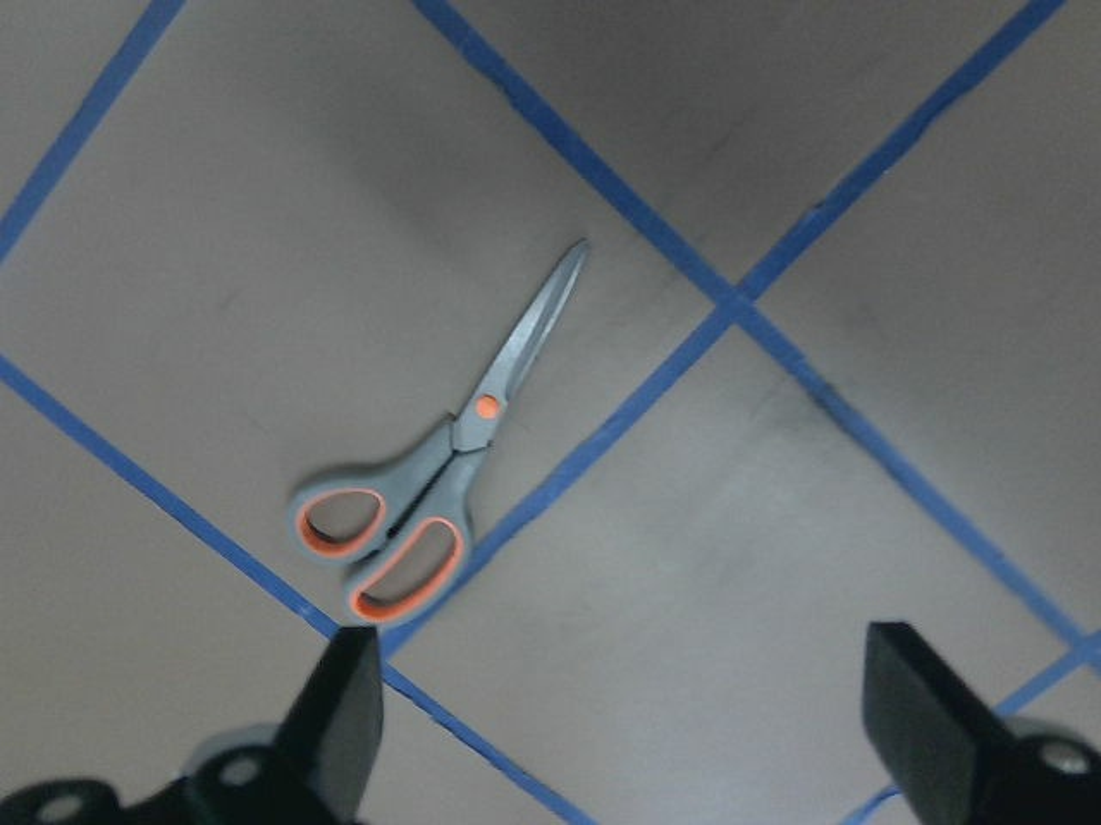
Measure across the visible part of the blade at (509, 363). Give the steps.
True size ≈ 9.6 cm
Opposite edges: (462, 450), (576, 242)
Size in the image = sqrt((576 - 462)^2 + (450 - 242)^2) = 237 px
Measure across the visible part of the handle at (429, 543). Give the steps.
True size ≈ 3.1 cm
Opposite edges: (407, 523), (459, 570)
Size in the image = sqrt((459 - 407)^2 + (570 - 523)^2) = 70 px
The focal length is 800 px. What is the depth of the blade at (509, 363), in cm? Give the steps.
Distance from the camera = focal length * true size / size in the image = 800 * 9.6 / 237 = 32.4 cm
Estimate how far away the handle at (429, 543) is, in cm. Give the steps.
Distance from the camera = focal length * true size / size in the image = 800 * 3.1 / 70 = 35.4 cm
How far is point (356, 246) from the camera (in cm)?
31.8
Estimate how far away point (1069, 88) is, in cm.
29.9
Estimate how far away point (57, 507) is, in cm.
34.8
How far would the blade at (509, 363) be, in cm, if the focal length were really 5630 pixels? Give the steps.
Distance from the camera = focal length * true size / size in the image = 5630 * 9.6 / 237 = 228.1 cm
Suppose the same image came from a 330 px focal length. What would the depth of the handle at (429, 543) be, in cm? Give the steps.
Distance from the camera = focal length * true size / size in the image = 330 * 3.1 / 70 = 14.6 cm
